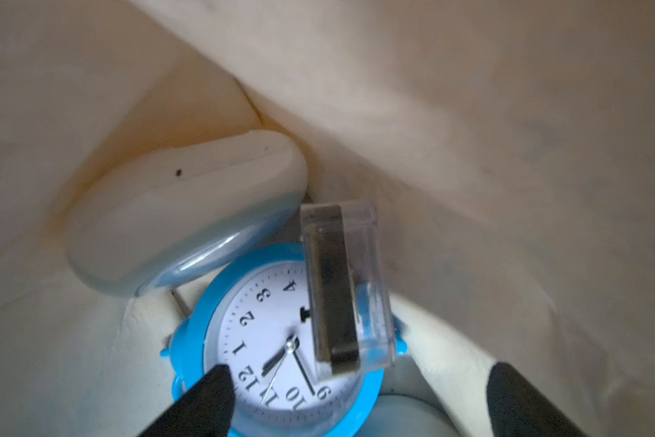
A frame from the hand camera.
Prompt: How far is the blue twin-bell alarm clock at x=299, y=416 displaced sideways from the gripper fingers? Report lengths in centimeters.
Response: That's 3.3 cm left.

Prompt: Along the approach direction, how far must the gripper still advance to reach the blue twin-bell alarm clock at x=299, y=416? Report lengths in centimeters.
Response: Around 3.7 cm to go.

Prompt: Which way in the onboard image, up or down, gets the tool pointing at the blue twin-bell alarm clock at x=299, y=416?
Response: Nudge it down.

